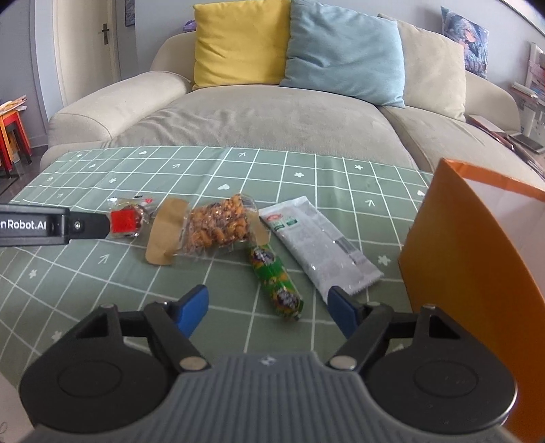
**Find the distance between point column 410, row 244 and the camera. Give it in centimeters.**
21 cm

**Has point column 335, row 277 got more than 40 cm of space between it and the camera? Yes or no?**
No

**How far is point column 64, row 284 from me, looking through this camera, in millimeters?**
196 mm

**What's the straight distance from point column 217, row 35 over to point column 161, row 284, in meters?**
0.98 m

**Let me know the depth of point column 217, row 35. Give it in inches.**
30 in

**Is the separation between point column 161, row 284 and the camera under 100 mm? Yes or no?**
No

